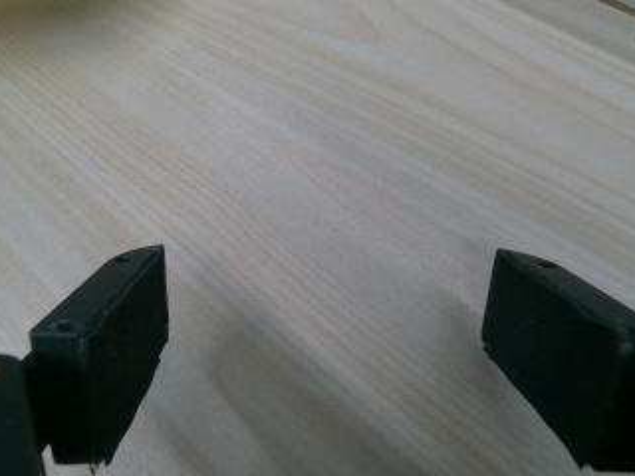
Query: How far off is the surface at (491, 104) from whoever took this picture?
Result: 14.1 centimeters
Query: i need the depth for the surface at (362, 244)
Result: 12.5 centimeters
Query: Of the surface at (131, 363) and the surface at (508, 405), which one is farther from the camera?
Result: The surface at (508, 405)
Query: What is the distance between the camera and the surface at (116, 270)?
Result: 7.8 centimeters
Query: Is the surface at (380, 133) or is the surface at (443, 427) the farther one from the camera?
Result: The surface at (380, 133)
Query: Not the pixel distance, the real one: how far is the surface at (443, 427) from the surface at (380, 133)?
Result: 8.5 centimeters
